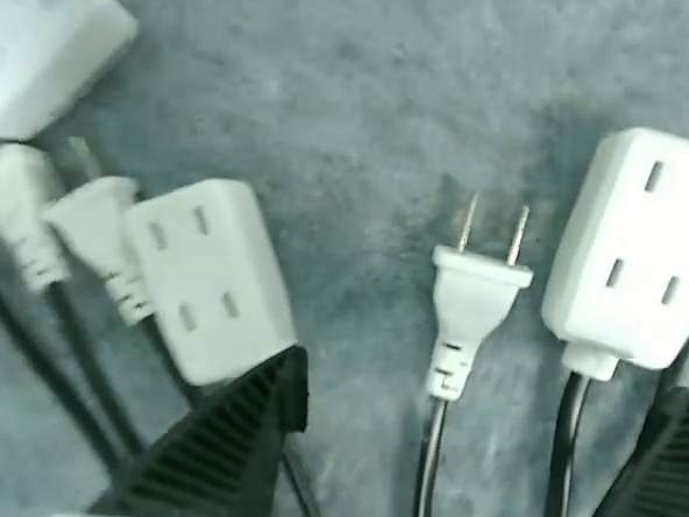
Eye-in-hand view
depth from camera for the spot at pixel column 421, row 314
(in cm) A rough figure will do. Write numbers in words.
fourteen centimetres
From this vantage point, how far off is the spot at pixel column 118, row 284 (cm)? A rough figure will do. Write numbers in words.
fourteen centimetres
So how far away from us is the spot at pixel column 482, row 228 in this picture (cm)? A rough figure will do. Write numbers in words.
fourteen centimetres
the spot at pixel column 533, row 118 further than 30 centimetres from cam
no
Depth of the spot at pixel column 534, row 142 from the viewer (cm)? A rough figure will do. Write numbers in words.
thirteen centimetres
